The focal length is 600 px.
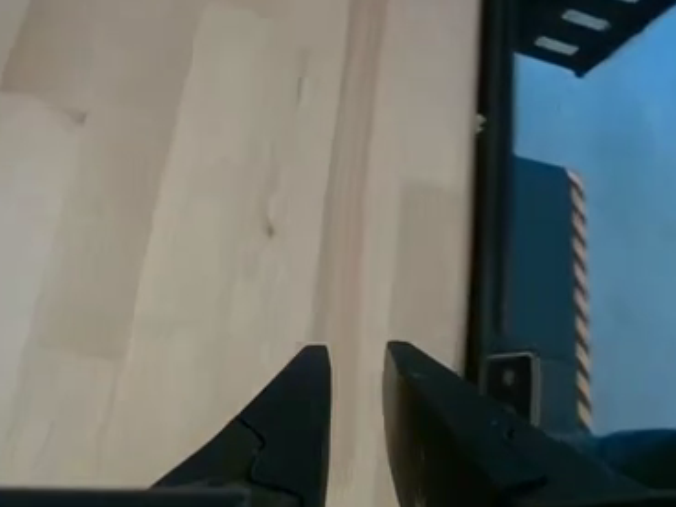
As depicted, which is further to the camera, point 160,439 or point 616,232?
point 616,232

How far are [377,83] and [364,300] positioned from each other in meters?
0.143

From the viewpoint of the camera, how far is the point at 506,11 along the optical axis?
43.8cm

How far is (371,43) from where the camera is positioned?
0.395 m

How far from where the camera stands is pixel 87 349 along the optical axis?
28.4cm

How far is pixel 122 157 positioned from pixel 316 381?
0.269 metres

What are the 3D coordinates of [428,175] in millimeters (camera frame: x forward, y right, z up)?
(380, 56, 49)

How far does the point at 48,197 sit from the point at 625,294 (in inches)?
54.00

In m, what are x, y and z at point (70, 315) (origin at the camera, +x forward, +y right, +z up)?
(0.286, -0.134, -0.031)

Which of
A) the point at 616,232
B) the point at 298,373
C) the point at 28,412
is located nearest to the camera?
the point at 298,373

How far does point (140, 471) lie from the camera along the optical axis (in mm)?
277

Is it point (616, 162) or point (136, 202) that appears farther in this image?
point (616, 162)

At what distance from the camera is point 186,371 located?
0.976ft

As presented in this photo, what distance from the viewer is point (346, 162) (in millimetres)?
363

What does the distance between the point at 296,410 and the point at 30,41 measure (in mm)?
326

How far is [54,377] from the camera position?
10.84 inches

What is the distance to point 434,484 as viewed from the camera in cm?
7.0

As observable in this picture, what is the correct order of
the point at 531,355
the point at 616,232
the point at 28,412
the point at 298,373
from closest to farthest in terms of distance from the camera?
the point at 298,373, the point at 28,412, the point at 531,355, the point at 616,232

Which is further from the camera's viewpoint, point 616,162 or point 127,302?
point 616,162

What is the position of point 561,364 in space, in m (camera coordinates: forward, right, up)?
(0.312, 0.113, -0.057)

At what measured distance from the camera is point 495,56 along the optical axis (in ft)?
1.387

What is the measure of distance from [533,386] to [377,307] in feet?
0.301

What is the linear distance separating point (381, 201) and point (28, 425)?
227 mm
